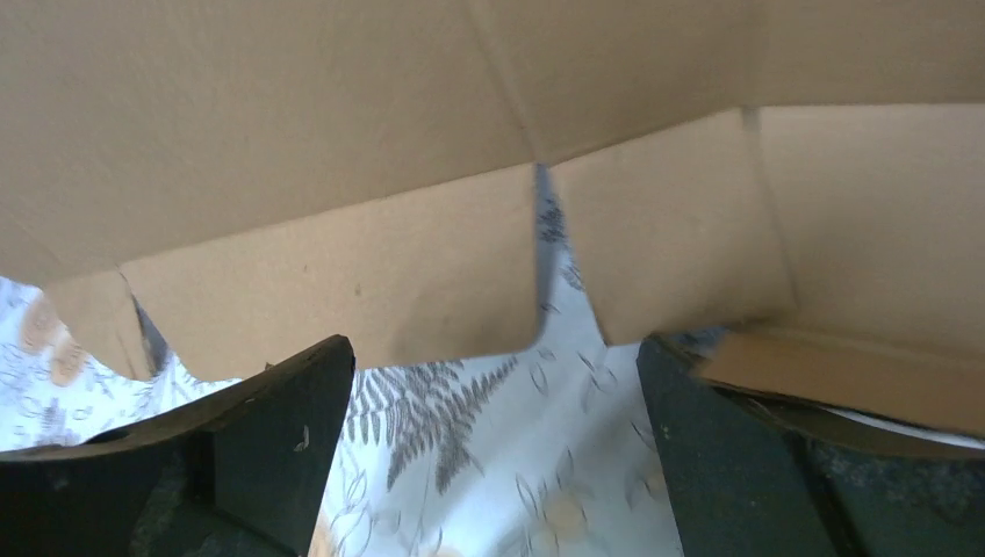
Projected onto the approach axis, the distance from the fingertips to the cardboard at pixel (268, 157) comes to 44 mm.
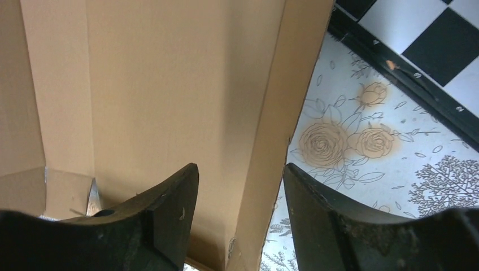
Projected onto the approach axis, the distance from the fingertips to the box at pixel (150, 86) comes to 96 mm.
